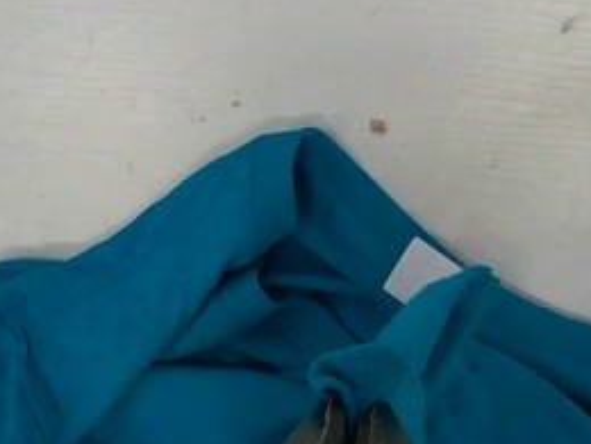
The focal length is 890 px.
| lens-to-blue t-shirt at (94,399) distance | 35.4 centimetres |
| range offset the surface at (171,363) behind the surface at (578,135) | 4.9 centimetres |
| deeper of the surface at (42,146) and the surface at (546,392) | the surface at (42,146) |
| range to the surface at (260,290) | 32.4 centimetres |
| straight-line distance the blue t-shirt at (94,399) to the surface at (42,146) | 10.4 centimetres |
| the surface at (198,278) to the surface at (578,135) dist | 14.3 centimetres |
